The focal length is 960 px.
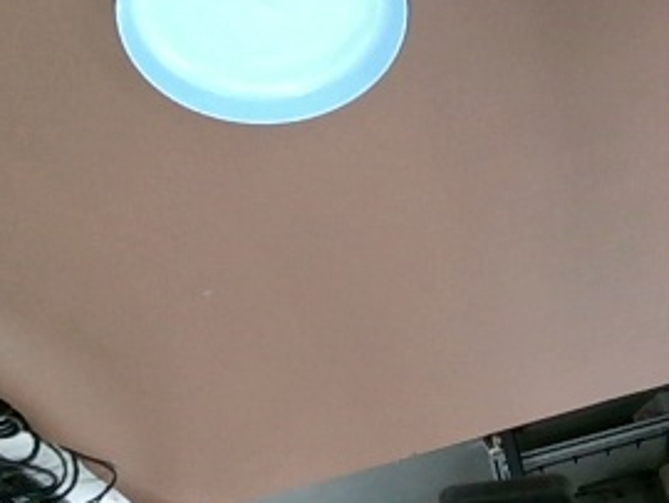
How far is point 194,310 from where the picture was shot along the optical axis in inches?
37.44

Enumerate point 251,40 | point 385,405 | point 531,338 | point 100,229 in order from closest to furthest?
1. point 251,40
2. point 100,229
3. point 531,338
4. point 385,405

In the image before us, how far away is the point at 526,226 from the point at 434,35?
264 mm

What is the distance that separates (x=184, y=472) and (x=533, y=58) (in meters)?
0.739

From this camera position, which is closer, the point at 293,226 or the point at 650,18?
the point at 650,18

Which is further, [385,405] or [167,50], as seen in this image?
[385,405]

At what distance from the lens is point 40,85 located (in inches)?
27.85

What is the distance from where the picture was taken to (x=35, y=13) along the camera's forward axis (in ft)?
2.160

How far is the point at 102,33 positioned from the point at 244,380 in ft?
1.600

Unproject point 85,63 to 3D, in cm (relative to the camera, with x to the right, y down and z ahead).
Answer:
(-16.2, -12.4, 69.5)

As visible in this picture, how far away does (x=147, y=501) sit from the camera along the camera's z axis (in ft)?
4.224

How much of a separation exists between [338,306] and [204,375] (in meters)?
0.175

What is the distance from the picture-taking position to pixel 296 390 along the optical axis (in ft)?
3.625

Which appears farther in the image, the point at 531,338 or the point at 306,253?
the point at 531,338

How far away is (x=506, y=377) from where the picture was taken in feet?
3.812

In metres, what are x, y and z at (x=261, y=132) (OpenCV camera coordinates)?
(-0.053, -0.090, 0.769)

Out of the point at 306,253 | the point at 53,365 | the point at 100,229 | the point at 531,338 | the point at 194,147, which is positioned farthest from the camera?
the point at 531,338

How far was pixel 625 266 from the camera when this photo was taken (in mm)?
991

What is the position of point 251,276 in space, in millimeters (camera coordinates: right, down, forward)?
(-74, 24, 918)

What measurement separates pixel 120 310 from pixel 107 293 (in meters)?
0.030

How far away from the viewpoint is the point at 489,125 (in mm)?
789

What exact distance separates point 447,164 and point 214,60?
0.734 feet

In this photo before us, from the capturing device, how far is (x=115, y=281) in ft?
2.937
